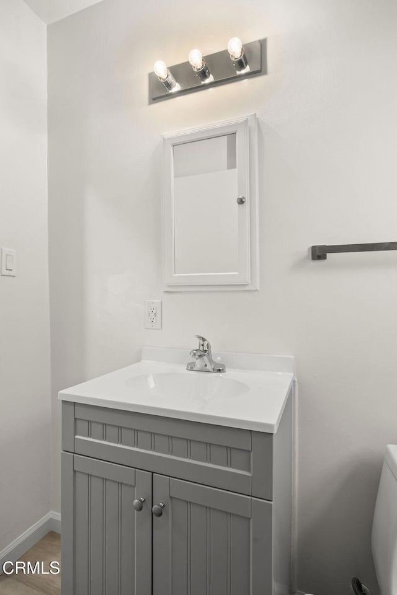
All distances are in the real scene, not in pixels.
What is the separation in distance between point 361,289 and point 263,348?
15.6 inches

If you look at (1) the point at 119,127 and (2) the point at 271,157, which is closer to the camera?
(2) the point at 271,157

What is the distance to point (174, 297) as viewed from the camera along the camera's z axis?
143cm

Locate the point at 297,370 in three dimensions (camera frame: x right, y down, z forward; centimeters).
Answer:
(36, 26, 124)

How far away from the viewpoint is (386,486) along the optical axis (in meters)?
1.01

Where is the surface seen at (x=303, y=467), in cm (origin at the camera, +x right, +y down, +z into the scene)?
(38, 61, 123)

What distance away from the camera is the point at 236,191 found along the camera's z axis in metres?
1.31

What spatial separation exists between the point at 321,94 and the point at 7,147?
1.29 m

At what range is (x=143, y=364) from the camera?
4.68 ft

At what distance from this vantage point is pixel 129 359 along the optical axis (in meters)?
1.52

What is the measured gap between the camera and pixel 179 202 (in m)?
1.41

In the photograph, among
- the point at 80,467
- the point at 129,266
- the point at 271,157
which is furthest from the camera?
the point at 129,266

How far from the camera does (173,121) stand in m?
1.43

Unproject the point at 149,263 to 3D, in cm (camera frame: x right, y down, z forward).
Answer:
(-21, -15, 147)

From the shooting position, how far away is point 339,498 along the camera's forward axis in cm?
118

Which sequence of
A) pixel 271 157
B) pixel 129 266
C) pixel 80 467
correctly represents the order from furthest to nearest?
1. pixel 129 266
2. pixel 271 157
3. pixel 80 467

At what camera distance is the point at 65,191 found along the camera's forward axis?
1642 mm

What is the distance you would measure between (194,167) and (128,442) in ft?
3.42

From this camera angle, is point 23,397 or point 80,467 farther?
point 23,397

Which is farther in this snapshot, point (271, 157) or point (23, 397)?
point (23, 397)

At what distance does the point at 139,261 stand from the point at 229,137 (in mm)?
618

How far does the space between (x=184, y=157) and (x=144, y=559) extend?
1371mm

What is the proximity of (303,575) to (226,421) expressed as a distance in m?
0.84
